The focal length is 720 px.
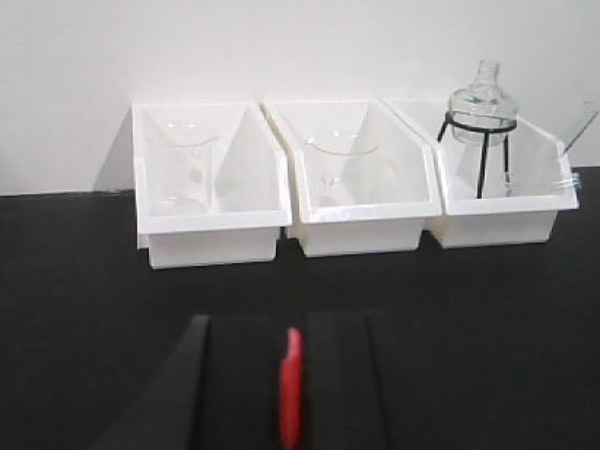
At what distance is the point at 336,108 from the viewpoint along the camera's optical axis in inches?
35.72

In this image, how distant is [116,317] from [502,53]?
602 millimetres

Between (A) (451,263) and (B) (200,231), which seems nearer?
(B) (200,231)

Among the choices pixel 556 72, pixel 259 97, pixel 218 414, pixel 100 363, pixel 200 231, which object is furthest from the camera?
pixel 556 72

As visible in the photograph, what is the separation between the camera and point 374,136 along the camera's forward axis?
0.88 meters

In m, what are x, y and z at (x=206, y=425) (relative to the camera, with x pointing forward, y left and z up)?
(0.091, 0.012, -0.025)

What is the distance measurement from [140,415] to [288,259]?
66.5 cm

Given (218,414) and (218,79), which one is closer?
(218,414)

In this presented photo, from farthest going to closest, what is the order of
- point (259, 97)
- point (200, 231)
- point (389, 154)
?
1. point (259, 97)
2. point (389, 154)
3. point (200, 231)

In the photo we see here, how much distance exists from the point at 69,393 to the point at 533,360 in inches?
14.97

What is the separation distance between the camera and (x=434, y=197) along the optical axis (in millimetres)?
750

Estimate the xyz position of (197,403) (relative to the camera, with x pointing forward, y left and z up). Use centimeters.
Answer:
(9.2, 1.3, -2.2)

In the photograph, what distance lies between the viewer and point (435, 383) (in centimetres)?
59.0

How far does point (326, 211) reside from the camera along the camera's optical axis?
721 mm

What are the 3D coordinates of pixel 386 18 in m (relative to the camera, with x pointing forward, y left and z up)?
(0.878, -0.106, 0.255)

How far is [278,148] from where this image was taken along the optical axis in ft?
2.42

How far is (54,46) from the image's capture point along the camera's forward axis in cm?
79.9

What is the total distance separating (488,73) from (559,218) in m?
0.21

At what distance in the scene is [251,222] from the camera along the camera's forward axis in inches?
27.63

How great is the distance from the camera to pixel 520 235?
31.88 inches

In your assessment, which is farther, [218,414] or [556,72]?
[556,72]

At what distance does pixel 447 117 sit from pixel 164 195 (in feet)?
1.07

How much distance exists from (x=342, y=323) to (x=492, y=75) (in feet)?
2.40
